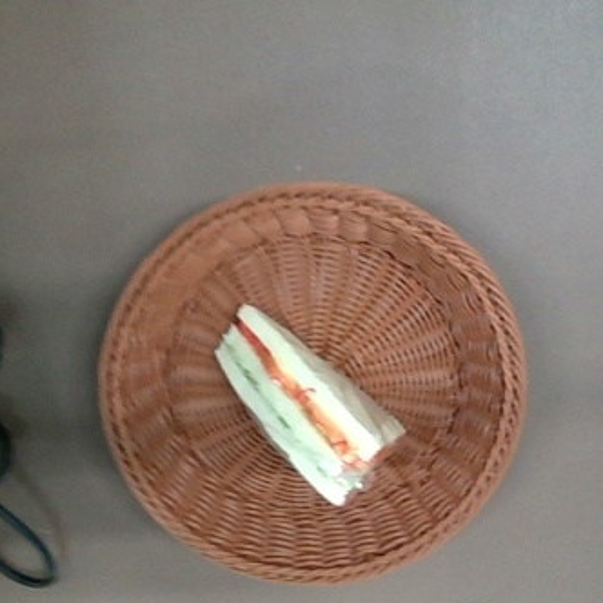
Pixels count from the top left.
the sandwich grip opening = 6.1 centimeters
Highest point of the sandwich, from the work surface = 12.4 centimeters
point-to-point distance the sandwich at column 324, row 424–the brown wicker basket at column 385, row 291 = 12.0 centimeters
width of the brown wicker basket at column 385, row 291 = 29.0 centimeters
